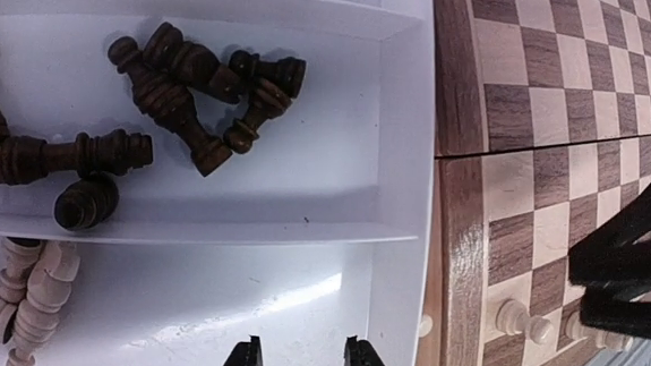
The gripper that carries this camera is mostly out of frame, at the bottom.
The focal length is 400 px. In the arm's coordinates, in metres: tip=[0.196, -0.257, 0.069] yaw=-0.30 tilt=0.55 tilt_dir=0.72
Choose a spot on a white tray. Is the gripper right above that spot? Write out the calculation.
White tray: at (404, 113)
Where the gripper would land: (255, 289)
Error right in the picture ≈ 0.055 m
Error up in the picture ≈ 0.068 m
Picture right, in the arm's axes = (cos(yaw), sin(yaw)) = (cos(-0.30), sin(-0.30)) = (0.955, -0.296)
Picture up, in the arm's axes = (-sin(yaw), cos(yaw)) = (0.296, 0.955)
Move = error right × picture right + error up × picture up = 0.055 × (0.955, -0.296) + 0.068 × (0.296, 0.955) = (0.073, 0.049) m
Target = tip + move = (0.196, -0.257) + (0.073, 0.049) = (0.269, -0.208) m
Distance to move = √(0.073² + 0.049²) = 0.088 m
Lined up (within 0.02 m)? 0.088 ≥ 0.02, so no
